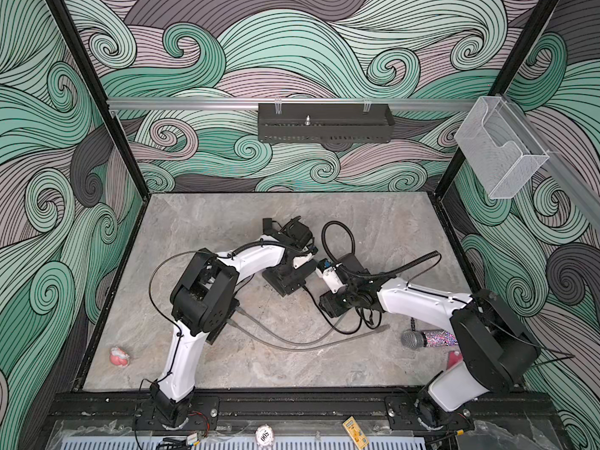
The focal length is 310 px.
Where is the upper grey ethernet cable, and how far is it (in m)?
(268, 329), 0.886 m
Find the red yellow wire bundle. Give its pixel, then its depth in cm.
(208, 427), 71.9 cm
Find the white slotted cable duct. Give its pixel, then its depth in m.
(271, 447), 0.706 m
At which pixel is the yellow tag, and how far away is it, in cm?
(361, 440), 70.1 cm
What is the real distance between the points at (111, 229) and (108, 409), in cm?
53.9
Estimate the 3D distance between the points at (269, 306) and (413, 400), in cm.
43.9
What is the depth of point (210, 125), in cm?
106.3
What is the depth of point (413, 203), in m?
1.228
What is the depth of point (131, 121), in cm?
104.6
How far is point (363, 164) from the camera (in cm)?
120.5
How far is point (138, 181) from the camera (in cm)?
121.2
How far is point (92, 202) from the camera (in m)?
0.943
